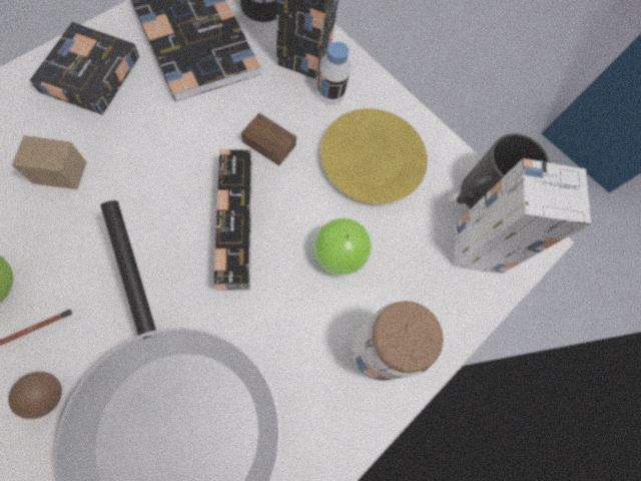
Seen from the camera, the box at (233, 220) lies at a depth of 58.6 centimetres.
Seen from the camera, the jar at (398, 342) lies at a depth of 45.5 centimetres.
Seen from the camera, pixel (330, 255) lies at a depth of 56.0 centimetres.
